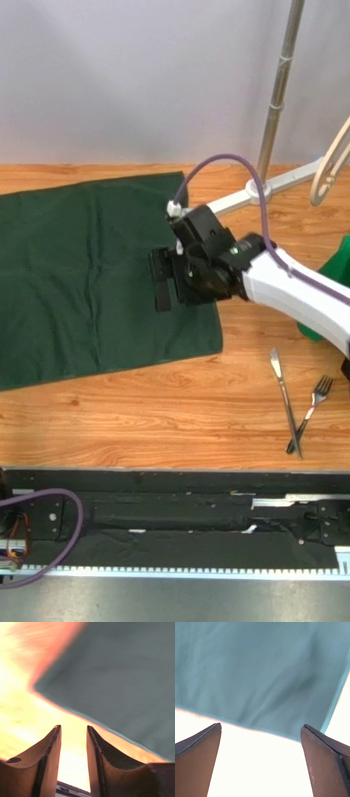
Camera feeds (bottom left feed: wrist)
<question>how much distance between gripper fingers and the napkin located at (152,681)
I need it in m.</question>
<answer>around 0.128 m</answer>
